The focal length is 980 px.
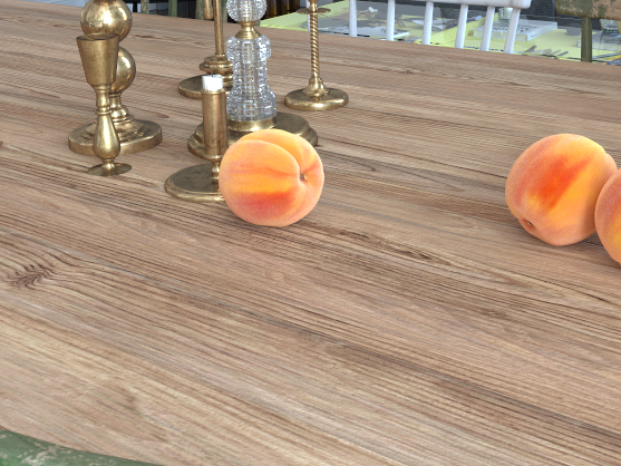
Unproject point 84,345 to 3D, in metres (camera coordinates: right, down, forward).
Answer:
(-0.14, 0.07, 0.65)

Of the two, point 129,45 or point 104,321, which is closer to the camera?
point 104,321

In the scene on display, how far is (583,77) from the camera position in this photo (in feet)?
4.17

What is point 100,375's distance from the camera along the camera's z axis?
2.02 ft

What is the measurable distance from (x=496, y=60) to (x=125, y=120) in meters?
0.58

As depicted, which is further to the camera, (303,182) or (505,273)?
(303,182)

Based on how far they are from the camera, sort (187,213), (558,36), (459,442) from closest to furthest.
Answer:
(459,442) → (187,213) → (558,36)

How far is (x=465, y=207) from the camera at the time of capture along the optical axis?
0.86 m

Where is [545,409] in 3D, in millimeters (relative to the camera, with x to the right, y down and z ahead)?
(131, 97, 567)

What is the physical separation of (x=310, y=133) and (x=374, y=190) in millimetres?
168

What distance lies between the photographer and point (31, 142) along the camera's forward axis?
1095 mm

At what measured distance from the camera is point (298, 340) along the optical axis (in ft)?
2.13

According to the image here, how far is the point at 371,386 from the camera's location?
0.60m

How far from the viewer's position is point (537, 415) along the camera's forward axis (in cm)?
56

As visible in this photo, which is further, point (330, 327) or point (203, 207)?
point (203, 207)

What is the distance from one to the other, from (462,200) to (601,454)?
1.25 ft

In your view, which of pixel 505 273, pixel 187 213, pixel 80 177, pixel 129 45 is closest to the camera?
pixel 505 273

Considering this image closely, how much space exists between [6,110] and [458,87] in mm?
574

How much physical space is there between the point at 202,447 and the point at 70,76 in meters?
0.96

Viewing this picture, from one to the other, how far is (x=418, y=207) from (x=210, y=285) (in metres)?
0.22

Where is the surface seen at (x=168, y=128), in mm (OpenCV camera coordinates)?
(-163, -119, 1128)

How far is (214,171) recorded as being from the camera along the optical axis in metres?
0.93

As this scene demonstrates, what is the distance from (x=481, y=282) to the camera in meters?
0.72
